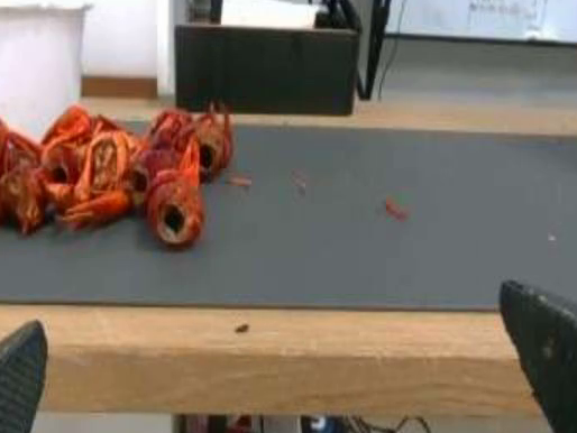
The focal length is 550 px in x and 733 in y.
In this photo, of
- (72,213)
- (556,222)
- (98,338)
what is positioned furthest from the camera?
(556,222)

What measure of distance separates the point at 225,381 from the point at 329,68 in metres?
0.527

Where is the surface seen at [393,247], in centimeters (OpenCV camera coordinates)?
(6.3, 1.5, 34.4)

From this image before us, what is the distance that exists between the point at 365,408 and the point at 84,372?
12.6cm

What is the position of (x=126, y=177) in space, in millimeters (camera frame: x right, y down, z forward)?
(-104, -19, 341)

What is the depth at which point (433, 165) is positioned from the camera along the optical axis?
1.733ft

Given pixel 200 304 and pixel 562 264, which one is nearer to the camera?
pixel 200 304

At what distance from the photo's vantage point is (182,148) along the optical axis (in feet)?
1.390

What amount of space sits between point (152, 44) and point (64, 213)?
578 millimetres

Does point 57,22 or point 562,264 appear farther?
point 57,22

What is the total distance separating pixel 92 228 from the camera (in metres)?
0.321

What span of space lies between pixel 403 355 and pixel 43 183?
0.705ft

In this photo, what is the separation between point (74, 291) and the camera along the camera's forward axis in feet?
0.845

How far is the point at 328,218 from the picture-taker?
1.237 feet

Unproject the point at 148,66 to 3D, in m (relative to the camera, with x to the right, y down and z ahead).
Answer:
(-0.219, -0.175, 0.848)

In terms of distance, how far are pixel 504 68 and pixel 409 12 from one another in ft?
1.960

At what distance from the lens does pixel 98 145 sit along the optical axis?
360 millimetres

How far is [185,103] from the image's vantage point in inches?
27.91

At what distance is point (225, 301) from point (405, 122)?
49.9 cm

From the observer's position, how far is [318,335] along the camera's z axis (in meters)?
0.256

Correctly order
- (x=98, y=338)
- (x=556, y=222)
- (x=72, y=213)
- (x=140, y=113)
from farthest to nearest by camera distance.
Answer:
1. (x=140, y=113)
2. (x=556, y=222)
3. (x=72, y=213)
4. (x=98, y=338)

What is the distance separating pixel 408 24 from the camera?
8.822 feet

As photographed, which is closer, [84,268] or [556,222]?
[84,268]
